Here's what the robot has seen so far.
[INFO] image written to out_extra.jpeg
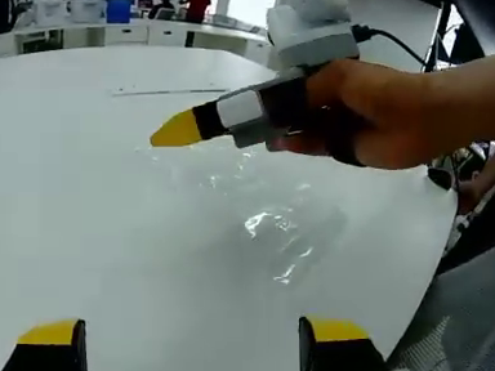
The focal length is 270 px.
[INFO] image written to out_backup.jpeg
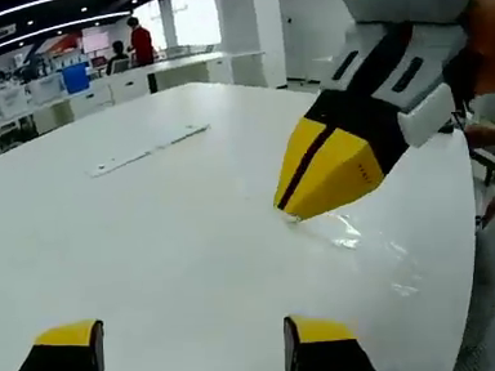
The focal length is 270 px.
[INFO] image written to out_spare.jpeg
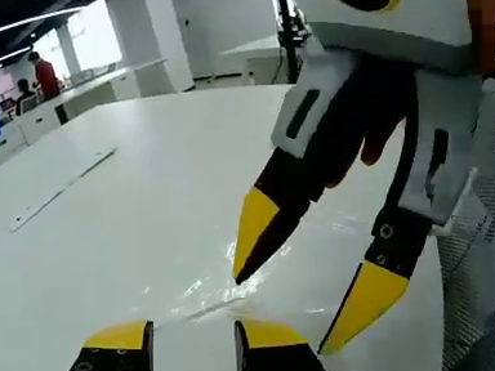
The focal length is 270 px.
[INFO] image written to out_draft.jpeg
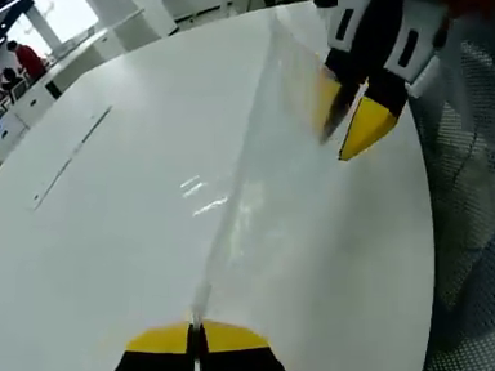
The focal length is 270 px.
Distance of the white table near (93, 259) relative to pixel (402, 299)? approximately 313 mm
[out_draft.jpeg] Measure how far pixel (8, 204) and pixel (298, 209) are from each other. approximately 653 mm
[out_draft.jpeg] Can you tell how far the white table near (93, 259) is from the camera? approximately 272 mm
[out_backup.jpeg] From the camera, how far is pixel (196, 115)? approximately 742 mm
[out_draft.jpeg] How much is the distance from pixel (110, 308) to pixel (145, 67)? approximately 658 mm
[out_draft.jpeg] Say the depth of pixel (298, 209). approximately 241 mm
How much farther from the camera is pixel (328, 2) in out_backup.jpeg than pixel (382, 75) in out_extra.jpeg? 3578 mm
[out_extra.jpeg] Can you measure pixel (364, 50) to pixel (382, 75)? approximately 4928 mm
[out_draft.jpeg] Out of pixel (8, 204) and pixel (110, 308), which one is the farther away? pixel (8, 204)
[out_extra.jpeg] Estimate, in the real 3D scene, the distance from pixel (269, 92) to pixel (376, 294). approximately 226 mm
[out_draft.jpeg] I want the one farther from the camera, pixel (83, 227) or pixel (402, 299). pixel (83, 227)
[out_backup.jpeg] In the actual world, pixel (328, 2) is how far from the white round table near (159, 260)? approximately 4959 mm
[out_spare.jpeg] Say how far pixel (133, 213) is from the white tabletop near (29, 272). approximately 170 mm
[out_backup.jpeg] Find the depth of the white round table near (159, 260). approximately 275 mm
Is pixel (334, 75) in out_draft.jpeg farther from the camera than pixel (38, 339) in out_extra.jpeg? yes
